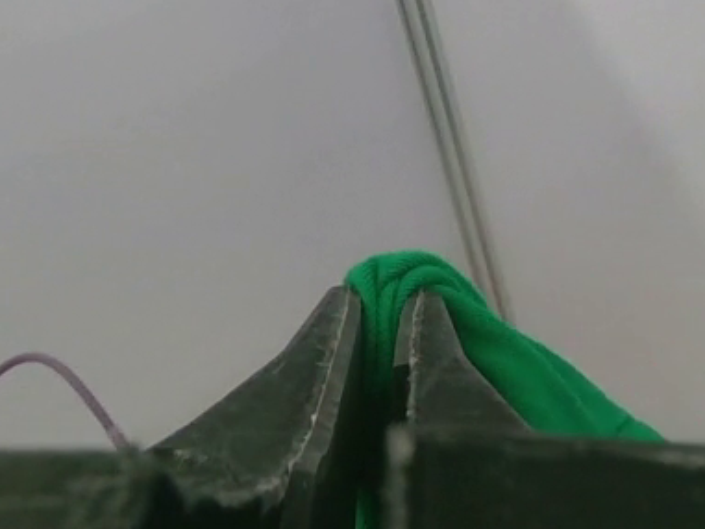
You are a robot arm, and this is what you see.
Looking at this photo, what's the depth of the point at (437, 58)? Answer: ~953 millimeters
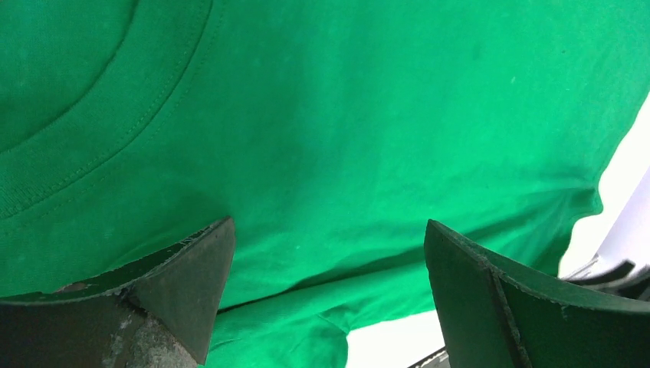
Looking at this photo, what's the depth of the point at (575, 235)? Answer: ~504 millimeters
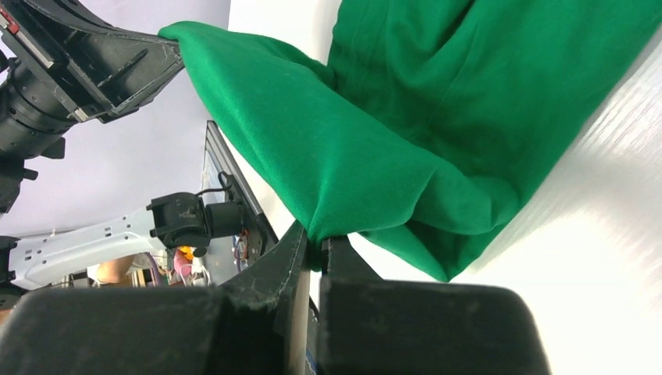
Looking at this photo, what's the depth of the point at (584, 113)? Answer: ~160 millimeters
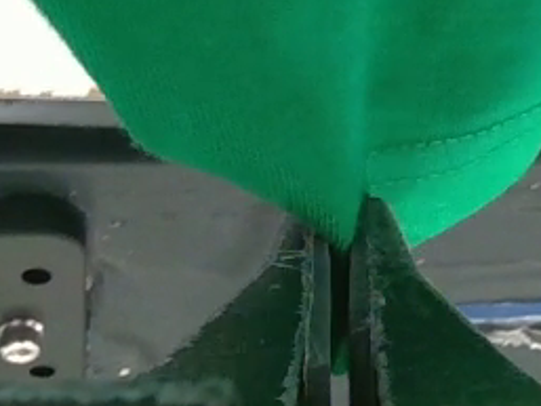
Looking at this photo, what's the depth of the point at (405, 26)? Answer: ~147 millimeters
